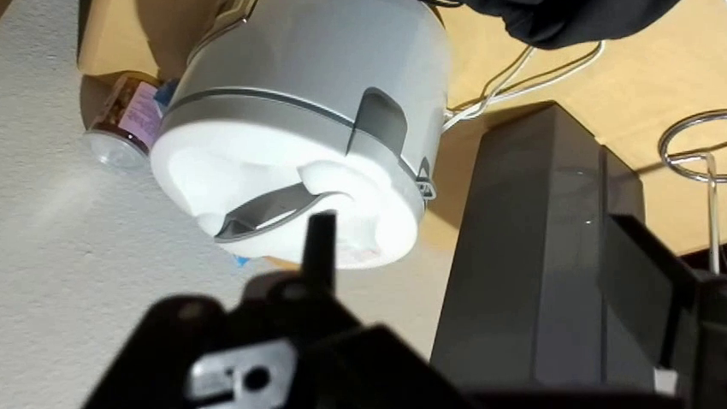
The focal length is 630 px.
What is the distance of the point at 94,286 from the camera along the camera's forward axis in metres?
0.83

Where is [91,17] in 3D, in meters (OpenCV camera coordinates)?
(-0.359, -0.247, 0.812)

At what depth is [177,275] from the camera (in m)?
0.89

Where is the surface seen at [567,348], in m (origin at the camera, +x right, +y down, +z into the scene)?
(0.196, 0.138, 0.615)

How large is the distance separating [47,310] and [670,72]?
0.78 meters

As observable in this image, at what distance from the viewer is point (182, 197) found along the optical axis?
613 mm

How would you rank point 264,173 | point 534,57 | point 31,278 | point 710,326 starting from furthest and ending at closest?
point 31,278 > point 534,57 > point 264,173 > point 710,326

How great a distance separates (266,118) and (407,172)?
0.13m

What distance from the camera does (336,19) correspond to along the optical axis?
0.54 metres

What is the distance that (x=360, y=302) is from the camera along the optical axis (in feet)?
3.37

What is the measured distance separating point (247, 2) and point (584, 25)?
29.7 cm

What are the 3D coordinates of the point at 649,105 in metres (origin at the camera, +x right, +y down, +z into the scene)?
(0.319, -0.111, 0.702)

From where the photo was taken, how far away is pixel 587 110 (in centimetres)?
73.1

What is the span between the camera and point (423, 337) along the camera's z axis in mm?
1078

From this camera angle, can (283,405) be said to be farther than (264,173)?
No

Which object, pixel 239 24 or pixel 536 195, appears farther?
pixel 536 195

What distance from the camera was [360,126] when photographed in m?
0.51

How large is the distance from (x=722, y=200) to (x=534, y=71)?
33.5cm

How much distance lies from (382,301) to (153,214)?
1.291 feet

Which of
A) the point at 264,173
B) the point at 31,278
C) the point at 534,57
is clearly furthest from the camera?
the point at 31,278

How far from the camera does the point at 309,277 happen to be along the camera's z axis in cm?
12.7

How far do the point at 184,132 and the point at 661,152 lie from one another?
1.858ft

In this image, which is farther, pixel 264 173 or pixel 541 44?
pixel 264 173
